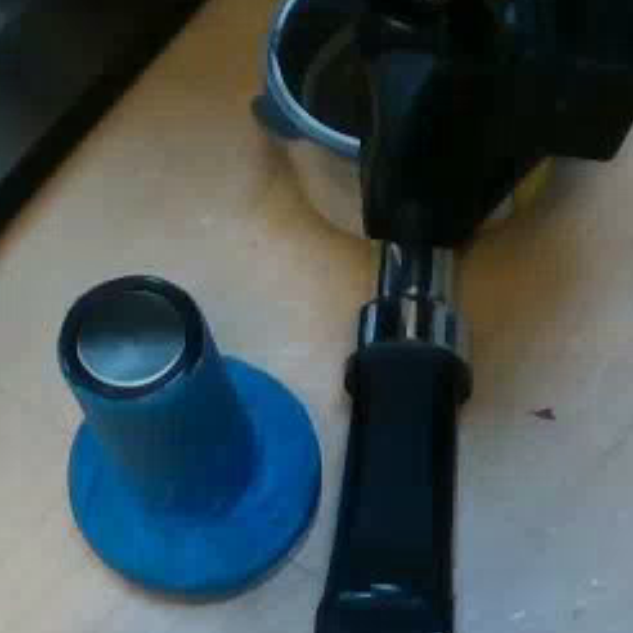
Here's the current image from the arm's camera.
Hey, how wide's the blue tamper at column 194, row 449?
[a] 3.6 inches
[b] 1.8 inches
[b]
